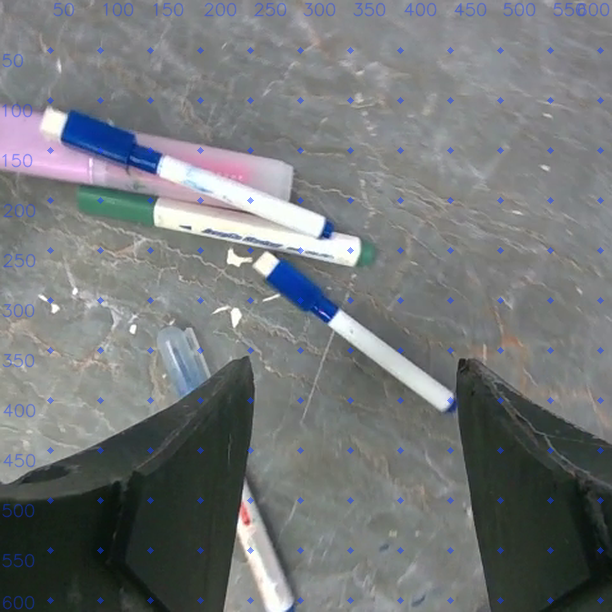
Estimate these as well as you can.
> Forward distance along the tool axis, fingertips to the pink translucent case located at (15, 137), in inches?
3.8 inches
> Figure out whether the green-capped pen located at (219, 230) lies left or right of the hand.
left
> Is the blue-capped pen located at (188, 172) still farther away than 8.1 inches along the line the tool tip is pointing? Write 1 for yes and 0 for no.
0
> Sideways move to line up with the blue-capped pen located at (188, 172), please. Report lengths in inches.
left: 2.5 inches
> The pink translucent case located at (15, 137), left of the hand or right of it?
left
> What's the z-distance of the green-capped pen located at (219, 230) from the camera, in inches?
8.9 inches
